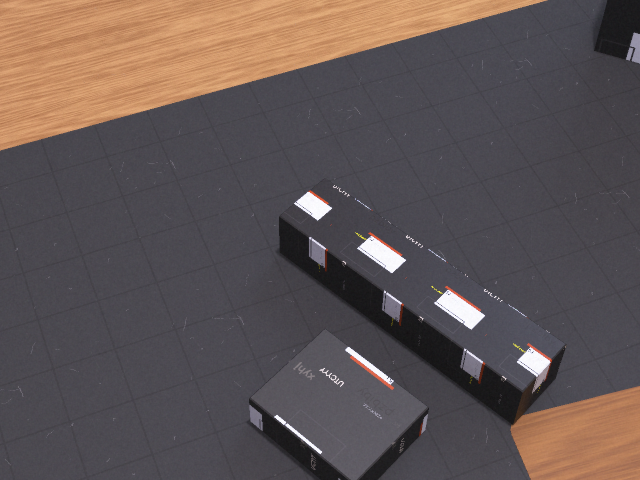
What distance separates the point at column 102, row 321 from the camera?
788 mm.

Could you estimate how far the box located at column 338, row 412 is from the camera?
713 mm.

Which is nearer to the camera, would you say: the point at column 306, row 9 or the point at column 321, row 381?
The point at column 321, row 381.

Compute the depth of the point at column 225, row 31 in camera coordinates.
1992 mm.

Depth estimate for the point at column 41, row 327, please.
784 mm.

